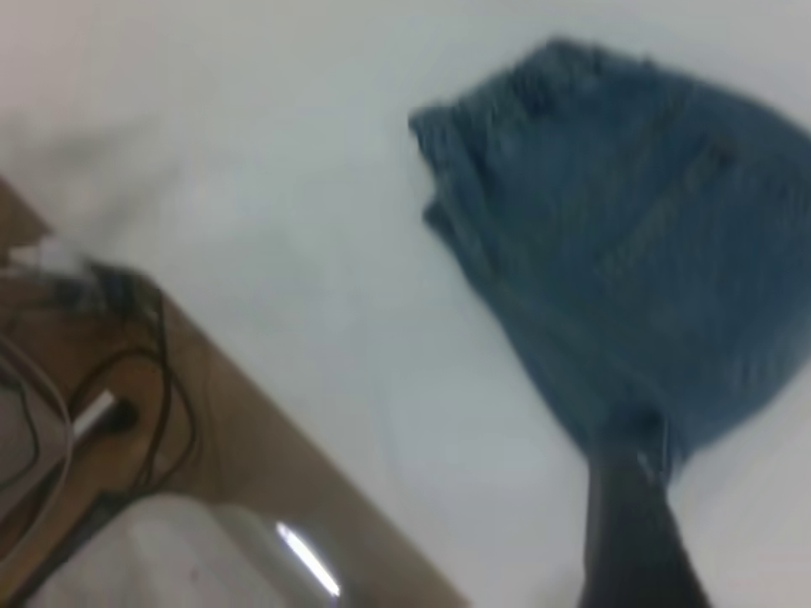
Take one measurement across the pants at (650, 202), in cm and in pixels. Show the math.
Real size ≈ 27.2 cm
Edges: (537, 48), (784, 383)
Size in pixels = √((784 - 537)² + (383 - 48)²) = 416 px
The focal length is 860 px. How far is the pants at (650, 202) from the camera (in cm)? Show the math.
Distance = focal length · real size / size in pixels = 860 · 27.2 / 416 = 56.2 cm
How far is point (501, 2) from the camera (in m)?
0.62
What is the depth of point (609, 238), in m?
0.54
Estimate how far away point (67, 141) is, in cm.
62.6
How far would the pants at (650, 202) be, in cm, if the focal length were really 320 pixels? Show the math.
Distance = focal length · real size / size in pixels = 320 · 27.2 / 416 = 20.9 cm
